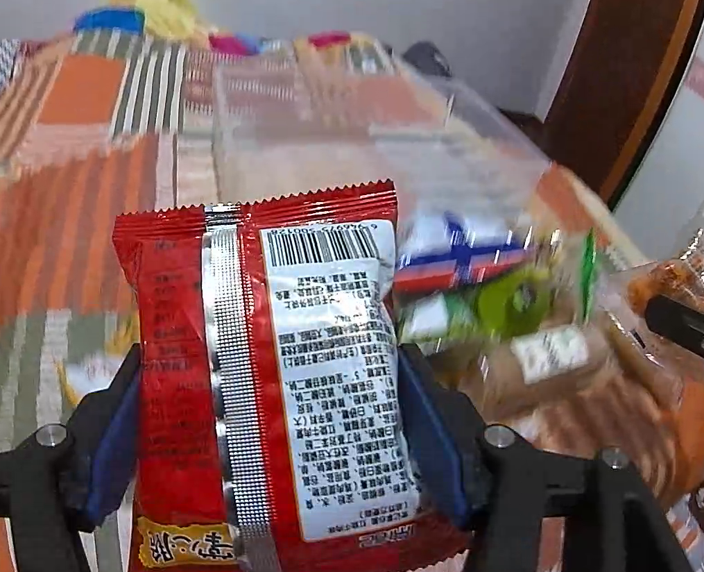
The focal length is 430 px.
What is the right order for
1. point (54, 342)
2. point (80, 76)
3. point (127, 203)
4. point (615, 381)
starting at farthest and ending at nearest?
1. point (80, 76)
2. point (127, 203)
3. point (615, 381)
4. point (54, 342)

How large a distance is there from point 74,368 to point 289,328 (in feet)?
0.532

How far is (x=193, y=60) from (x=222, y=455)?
2.139 ft

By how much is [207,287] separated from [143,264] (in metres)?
0.020

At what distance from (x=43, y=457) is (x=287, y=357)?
2.20 inches

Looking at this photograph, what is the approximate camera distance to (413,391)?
0.093 meters

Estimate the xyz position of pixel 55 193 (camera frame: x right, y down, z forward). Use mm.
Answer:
(-242, -73, 285)

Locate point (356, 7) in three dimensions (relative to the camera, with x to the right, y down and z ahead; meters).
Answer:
(0.058, -1.100, 1.456)

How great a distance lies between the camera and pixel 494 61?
187.6cm

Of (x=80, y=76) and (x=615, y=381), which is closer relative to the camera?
(x=615, y=381)

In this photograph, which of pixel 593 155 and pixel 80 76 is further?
pixel 593 155

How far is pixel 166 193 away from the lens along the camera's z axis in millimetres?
315

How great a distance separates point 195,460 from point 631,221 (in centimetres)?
146.8

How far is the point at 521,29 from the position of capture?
5.799ft

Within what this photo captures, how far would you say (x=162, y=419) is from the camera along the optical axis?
8.8 centimetres

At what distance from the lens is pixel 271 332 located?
0.312ft

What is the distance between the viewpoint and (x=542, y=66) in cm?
199.4

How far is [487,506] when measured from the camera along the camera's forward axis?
6.7 cm

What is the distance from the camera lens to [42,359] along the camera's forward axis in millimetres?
200

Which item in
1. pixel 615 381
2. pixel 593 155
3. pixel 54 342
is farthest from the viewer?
pixel 593 155

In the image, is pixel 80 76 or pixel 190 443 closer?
pixel 190 443

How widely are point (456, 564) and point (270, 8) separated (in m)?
1.694

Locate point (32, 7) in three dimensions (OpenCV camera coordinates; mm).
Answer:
(-1092, -977, 953)
